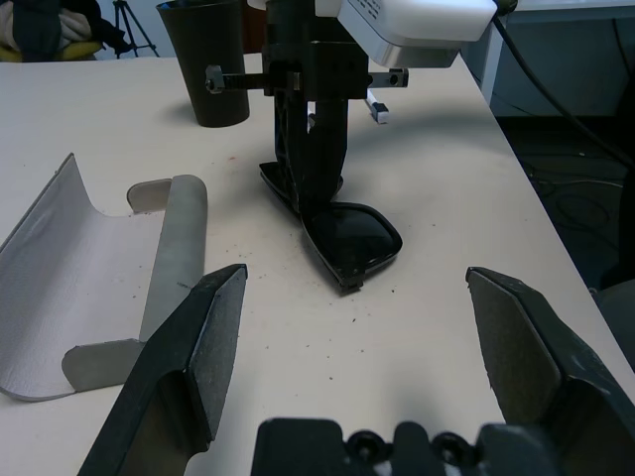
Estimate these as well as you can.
Please determine whether the spot at [387, 41] is closer to the camera than the spot at [502, 243]. Yes or no? -> Yes
How far does the spot at [223, 444] lie from the point of view of this shot? -> About 152 millimetres
I need to know which of the spot at [364, 255] and the spot at [365, 159] is farther from the camera. -> The spot at [365, 159]
I want to know how far the spot at [132, 64] is from the camera. -> About 692 millimetres
please estimate depth for the spot at [401, 106] -> About 428 millimetres
In the actual world, the spot at [223, 444] is how far from the spot at [132, 64]? -> About 730 millimetres
Distance of the spot at [387, 41] relative to the spot at [502, 243]? -> About 144 millimetres
How far is the spot at [365, 159] to the spot at [401, 106]? -> About 130 millimetres
